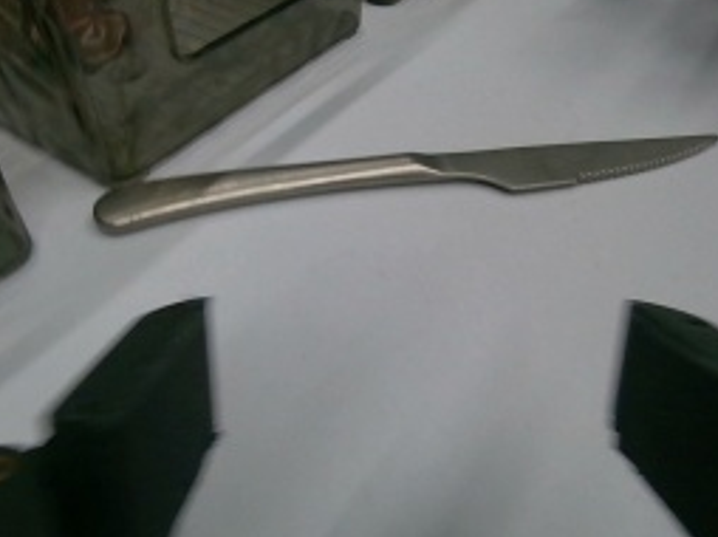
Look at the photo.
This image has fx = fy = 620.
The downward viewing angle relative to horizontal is 47°.
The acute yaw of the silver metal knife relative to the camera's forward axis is 75°.
